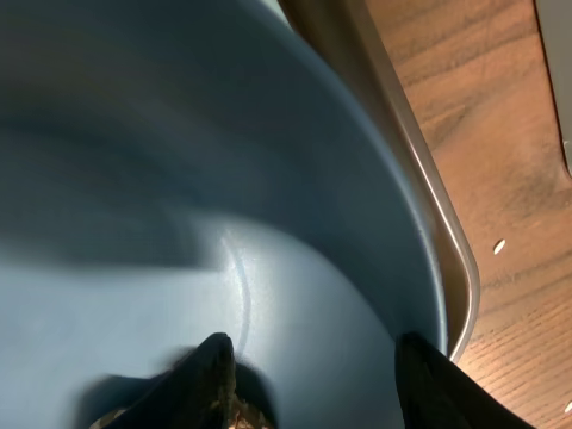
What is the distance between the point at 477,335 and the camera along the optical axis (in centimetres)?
15.4

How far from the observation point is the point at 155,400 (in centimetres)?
6.3

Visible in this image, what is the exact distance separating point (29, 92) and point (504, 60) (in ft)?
0.435

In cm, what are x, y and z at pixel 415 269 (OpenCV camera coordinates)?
(4.0, 1.7, 11.7)

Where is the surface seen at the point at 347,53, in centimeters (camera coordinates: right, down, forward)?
(1.7, -4.4, 10.5)

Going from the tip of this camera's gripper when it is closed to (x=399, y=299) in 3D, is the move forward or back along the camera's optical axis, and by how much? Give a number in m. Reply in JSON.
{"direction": "forward", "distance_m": 0.022}

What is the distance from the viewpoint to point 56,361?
132 mm

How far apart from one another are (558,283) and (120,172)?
167 mm

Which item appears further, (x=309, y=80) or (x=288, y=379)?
(x=288, y=379)

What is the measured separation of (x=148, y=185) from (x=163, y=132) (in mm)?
16

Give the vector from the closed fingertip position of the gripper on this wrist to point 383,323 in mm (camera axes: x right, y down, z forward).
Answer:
(24, 0, 24)

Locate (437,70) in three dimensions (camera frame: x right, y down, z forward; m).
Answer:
(0.045, -0.043, 0.112)

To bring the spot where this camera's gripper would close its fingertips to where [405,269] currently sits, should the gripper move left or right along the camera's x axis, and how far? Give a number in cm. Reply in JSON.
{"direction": "right", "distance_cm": 3.1}

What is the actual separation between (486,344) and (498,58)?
114mm

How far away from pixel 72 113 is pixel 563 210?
0.540ft

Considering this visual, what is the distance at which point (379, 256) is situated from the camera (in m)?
0.117

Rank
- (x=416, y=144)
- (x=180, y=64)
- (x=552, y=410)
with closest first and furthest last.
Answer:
(x=180, y=64) → (x=416, y=144) → (x=552, y=410)

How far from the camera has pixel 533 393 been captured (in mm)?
174

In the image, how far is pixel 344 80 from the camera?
10.6cm

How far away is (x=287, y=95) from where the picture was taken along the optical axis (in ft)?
0.339

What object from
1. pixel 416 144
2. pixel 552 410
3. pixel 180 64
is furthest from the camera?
pixel 552 410

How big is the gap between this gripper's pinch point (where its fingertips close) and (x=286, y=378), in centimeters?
4.9

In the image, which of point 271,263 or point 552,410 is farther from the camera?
point 552,410

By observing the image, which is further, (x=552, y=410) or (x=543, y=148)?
(x=552, y=410)

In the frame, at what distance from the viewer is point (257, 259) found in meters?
0.122

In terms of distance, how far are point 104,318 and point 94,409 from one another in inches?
1.48

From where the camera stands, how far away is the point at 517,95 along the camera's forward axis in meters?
0.118
